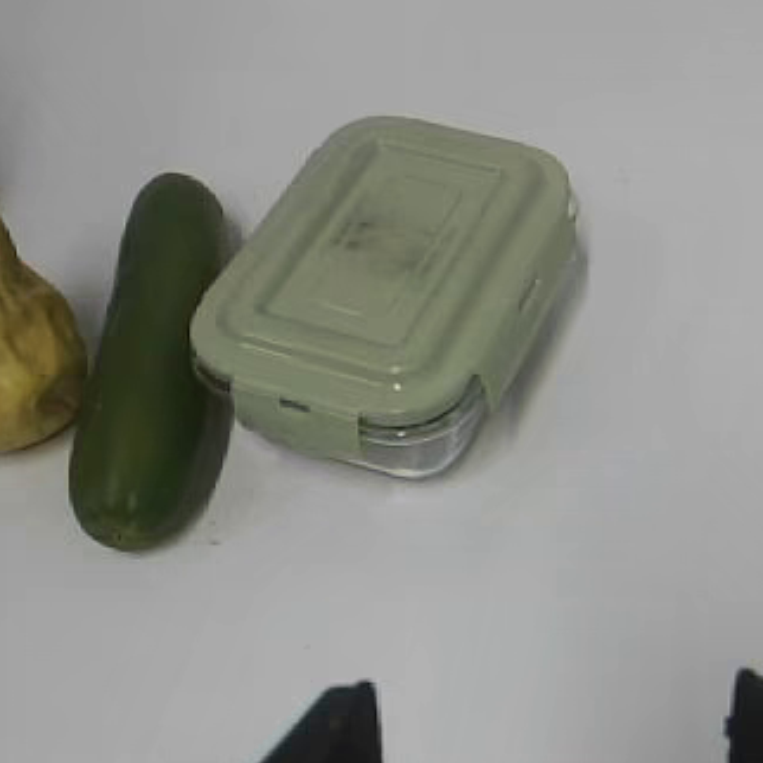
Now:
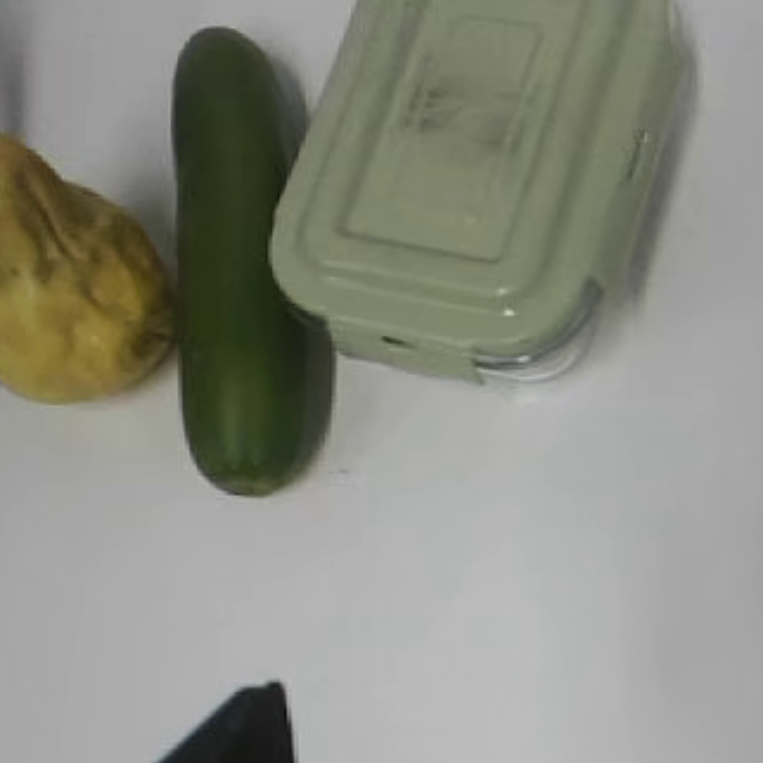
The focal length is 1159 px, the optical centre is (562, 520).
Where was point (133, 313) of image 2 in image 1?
[48, 369]
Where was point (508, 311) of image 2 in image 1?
[397, 386]
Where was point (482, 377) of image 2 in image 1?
[365, 456]
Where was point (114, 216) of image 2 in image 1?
[52, 292]
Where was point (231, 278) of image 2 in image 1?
[149, 350]
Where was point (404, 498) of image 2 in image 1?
[272, 570]
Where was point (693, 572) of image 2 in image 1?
[538, 656]
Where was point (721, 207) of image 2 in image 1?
[596, 369]
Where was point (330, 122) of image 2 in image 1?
[269, 233]
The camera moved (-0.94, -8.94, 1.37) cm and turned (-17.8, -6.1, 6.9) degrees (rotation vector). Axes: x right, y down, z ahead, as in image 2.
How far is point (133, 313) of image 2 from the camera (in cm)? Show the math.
Match in image 1: (48, 369)
Lens distortion: small
Corrected for the turn = (48, 369) rotated by (17.8, 6.1, -6.9) degrees = (117, 52)
Shift in y = 52 - 313 = -261 px
Pixels from centre = 52 - 520 = -468 px
Depth = (focal length * move down - pixels from centre * move ahead) / shift = (1159 * (-8.94) - (-468) * 1.37) / (-261) = (-10361.46 - (-641.16)) / (-261) = -9720.3 / (-261) = 37.2 cm
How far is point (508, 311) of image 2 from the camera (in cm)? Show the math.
Match in image 1: (397, 386)
Lens distortion: small
Corrected for the turn = (397, 386) rotated by (17.8, 6.1, -6.9) degrees = (474, 14)
Shift in y = 14 - 311 = -297 px
Pixels from centre = 14 - 520 = -506 px
Depth = (focal length * move down - pixels from centre * move ahead) / shift = (1159 * (-8.94) - (-506) * 1.37) / (-297) = (-10361.46 - (-693.22)) / (-297) = -9668.24 / (-297) = 32.6 cm
